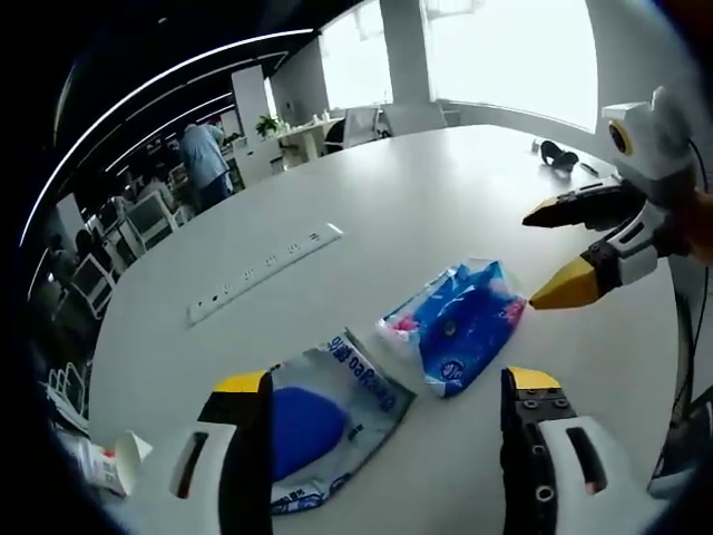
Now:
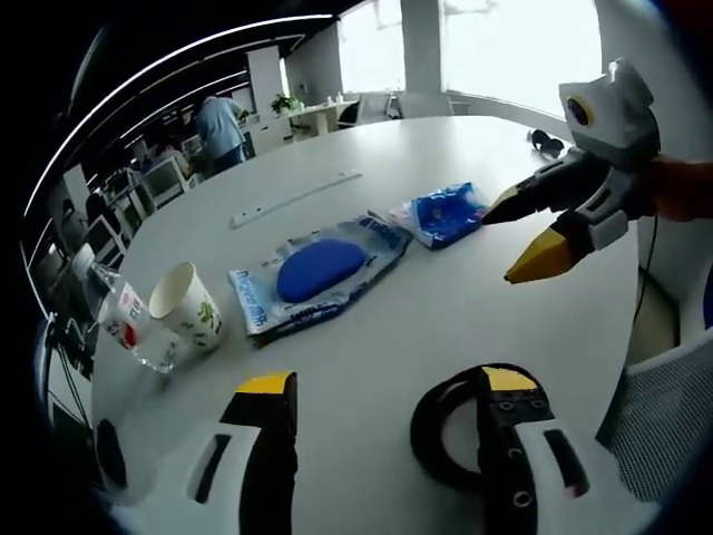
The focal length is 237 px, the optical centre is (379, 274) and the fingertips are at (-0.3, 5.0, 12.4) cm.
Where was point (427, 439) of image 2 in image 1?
out of view
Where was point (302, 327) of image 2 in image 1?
[278, 513]
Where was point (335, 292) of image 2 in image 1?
[312, 475]
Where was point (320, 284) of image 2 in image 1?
[291, 462]
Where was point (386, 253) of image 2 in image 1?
[376, 418]
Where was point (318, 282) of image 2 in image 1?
[288, 458]
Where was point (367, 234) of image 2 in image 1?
[346, 375]
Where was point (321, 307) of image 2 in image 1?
[296, 497]
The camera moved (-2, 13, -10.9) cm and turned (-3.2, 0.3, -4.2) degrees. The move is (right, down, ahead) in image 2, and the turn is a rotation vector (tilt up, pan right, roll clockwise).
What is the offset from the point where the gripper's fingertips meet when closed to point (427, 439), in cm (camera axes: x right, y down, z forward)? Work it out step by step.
Same point in image 1: out of view, so can't triangulate
Depth ≈ 14.1 cm
Right of the camera ≈ 3.5 cm
Down from the camera ≈ 12.2 cm
Offset = (right, down, depth) − fingertips = (3.5, 12.2, 14.1) − (-0.3, 5.0, 12.4) = (3.8, 7.2, 1.7) cm
Between the fingers? no
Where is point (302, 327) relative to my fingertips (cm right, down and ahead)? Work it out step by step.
Same point in image 1: (278, 513)
Lens distortion: too large to triangulate
Depth ≈ 22.4 cm
Right of the camera ≈ -7.7 cm
Down from the camera ≈ 5.3 cm
Offset = (right, down, depth) − fingertips = (-7.7, 5.3, 22.4) − (-0.3, 5.0, 12.4) = (-7.4, 0.3, 10.0) cm
Between the fingers? no
